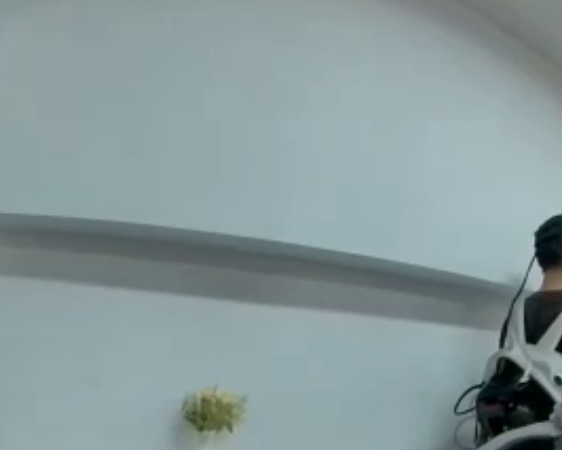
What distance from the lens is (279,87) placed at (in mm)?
1053

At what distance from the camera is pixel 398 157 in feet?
3.507

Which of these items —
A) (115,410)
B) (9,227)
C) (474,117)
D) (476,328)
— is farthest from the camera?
(474,117)

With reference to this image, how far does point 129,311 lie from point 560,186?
6.390ft

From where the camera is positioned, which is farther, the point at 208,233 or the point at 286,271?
the point at 286,271

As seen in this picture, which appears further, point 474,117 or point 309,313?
point 474,117

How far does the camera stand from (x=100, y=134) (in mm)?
863

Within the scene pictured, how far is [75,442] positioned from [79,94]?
3.449 feet

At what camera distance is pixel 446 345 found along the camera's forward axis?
1067 millimetres

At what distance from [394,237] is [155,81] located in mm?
870

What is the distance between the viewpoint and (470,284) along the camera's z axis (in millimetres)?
1072

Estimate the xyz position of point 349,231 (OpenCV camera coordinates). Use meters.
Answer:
(0.198, 0.015, 0.925)

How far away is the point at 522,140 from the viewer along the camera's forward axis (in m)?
1.352

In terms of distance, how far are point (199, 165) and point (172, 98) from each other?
0.252 metres

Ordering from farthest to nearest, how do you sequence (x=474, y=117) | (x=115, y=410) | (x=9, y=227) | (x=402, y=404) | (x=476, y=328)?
(x=474, y=117) > (x=476, y=328) > (x=402, y=404) > (x=9, y=227) > (x=115, y=410)

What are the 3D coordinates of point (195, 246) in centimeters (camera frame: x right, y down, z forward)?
(-26.1, 5.9, 96.4)

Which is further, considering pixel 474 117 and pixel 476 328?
pixel 474 117

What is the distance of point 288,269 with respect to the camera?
1.017 metres

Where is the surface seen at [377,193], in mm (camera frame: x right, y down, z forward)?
(295, -104, 994)

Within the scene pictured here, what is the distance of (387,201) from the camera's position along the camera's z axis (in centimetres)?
99.4

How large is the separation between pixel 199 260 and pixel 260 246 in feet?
0.660

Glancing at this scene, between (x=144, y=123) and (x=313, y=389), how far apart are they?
0.951 meters

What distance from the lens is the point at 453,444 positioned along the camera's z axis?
3.079 ft
